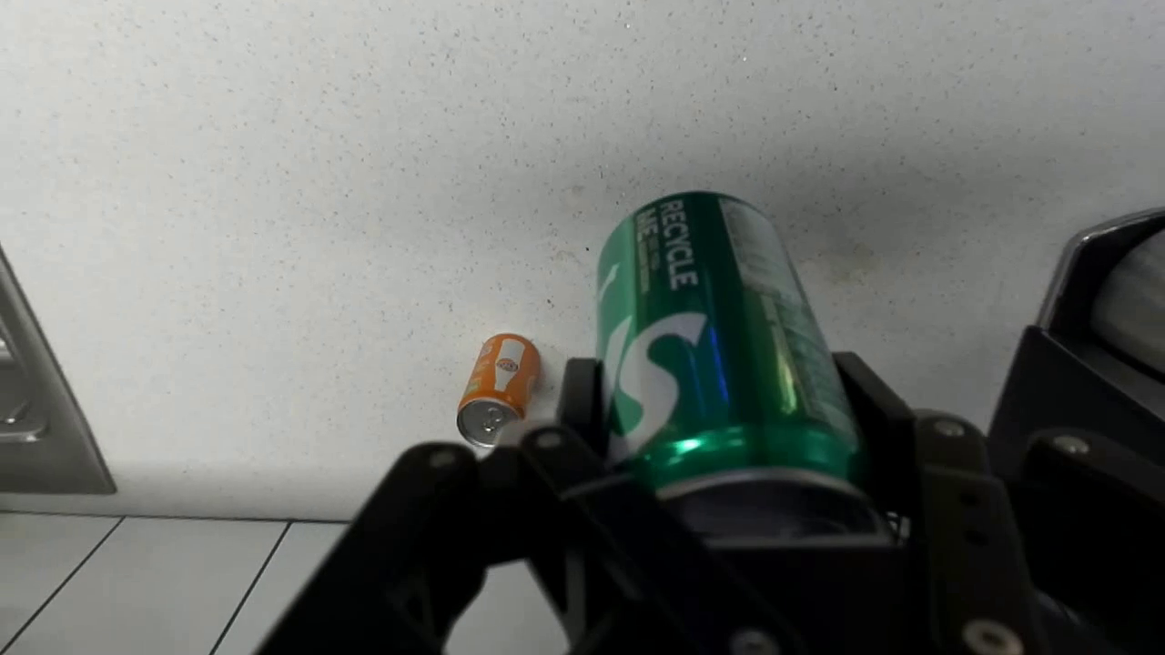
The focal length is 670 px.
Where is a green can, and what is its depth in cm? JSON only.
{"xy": [730, 419], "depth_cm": 11.7}
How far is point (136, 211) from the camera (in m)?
0.58
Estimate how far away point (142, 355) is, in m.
0.66
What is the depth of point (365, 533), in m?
0.10
